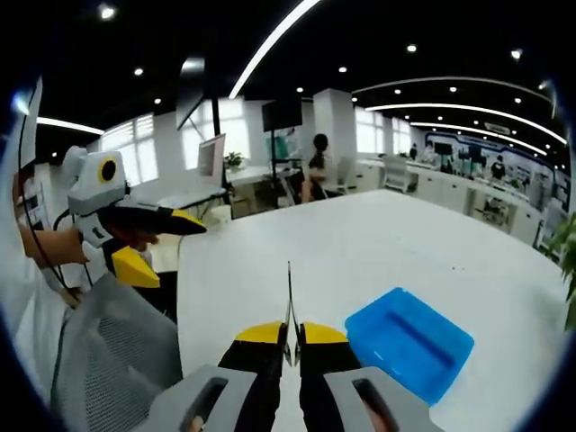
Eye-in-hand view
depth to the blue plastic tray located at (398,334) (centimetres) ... 23
